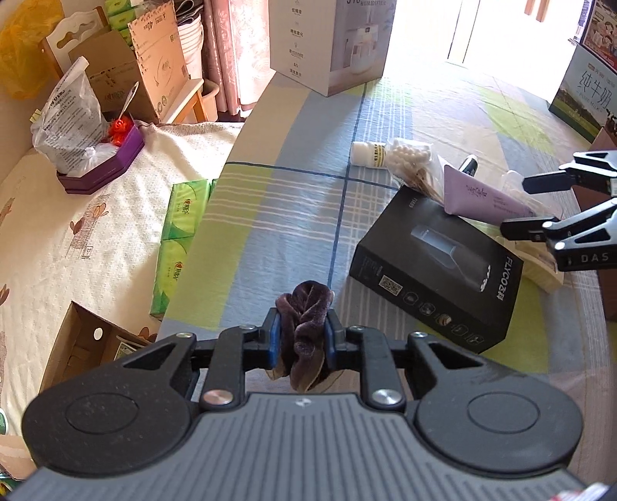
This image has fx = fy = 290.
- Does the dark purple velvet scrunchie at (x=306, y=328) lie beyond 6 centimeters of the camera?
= Yep.
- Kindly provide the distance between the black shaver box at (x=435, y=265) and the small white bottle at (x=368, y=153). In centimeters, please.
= 13.0
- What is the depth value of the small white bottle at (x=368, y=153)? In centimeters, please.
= 25.2
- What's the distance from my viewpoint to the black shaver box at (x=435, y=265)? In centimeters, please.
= 17.1
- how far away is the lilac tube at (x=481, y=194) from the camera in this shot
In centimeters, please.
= 19.4
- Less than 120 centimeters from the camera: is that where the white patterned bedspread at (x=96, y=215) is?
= Yep.
